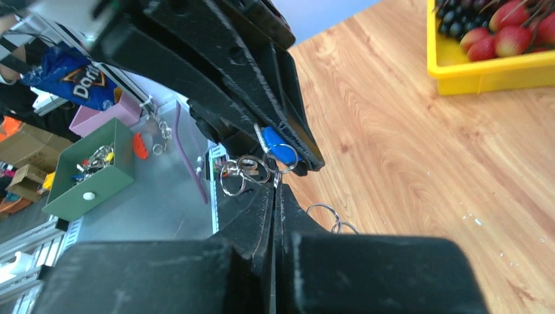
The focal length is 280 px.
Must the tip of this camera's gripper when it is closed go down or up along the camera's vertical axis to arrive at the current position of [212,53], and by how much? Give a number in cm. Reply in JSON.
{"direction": "up", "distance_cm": 6.5}

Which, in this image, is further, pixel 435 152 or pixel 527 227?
pixel 435 152

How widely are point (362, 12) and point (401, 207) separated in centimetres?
48.2

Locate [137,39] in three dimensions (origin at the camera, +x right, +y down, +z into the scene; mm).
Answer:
(-56, -48, 115)

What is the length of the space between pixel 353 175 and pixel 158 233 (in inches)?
14.14

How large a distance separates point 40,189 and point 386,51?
299.1cm

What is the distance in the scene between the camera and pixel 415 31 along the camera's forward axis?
530 millimetres

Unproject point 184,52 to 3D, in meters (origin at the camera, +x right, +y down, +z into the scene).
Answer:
(-0.041, -0.047, 0.128)

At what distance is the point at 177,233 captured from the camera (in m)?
0.49

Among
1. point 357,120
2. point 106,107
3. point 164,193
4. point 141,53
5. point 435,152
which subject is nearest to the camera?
point 141,53

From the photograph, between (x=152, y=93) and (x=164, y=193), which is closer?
(x=164, y=193)

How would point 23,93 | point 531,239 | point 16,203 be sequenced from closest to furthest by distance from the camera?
point 531,239
point 23,93
point 16,203

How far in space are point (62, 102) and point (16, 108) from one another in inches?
11.31

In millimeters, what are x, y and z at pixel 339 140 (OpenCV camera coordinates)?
(106, -24, 462)

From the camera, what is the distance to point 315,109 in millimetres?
526

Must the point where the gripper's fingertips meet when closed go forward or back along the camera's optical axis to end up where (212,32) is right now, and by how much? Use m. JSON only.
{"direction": "back", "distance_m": 0.028}

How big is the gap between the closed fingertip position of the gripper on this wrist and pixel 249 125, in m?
0.04

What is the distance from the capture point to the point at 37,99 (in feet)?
3.71

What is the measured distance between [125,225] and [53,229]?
211 millimetres

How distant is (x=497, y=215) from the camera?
313 millimetres

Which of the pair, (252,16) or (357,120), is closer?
(252,16)

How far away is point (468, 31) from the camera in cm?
44.0

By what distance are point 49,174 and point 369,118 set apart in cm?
298.3

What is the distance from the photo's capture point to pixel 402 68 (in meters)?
0.49

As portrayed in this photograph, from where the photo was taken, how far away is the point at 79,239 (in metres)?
0.59

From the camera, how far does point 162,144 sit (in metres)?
0.66

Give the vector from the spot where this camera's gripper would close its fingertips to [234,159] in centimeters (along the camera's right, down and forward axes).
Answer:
(-6.8, -1.1, 36.8)
